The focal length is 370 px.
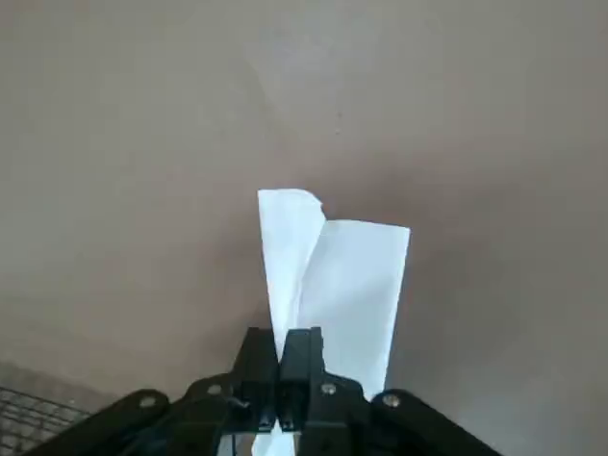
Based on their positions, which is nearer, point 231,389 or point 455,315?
point 231,389

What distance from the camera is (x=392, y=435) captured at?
9.1cm

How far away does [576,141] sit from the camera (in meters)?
0.185

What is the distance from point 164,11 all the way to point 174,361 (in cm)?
19.7

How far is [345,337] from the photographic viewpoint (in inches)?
8.57

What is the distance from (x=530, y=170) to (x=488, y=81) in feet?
0.167

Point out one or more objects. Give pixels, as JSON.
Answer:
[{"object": "white tissue", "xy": [329, 275]}]

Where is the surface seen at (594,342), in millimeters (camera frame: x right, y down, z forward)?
(164, 65, 207)

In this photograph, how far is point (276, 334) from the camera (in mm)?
141

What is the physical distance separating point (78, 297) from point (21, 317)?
0.042m

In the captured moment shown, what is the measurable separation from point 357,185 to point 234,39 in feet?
0.318

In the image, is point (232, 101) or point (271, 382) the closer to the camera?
point (271, 382)

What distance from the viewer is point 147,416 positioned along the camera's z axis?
0.089m

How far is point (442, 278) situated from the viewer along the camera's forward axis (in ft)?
0.675

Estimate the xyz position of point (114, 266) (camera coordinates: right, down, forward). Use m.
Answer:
(-0.112, 0.022, 0.220)

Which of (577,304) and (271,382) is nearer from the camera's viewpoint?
(271,382)

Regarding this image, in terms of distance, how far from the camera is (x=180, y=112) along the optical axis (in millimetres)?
198

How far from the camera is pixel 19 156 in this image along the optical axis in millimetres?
210
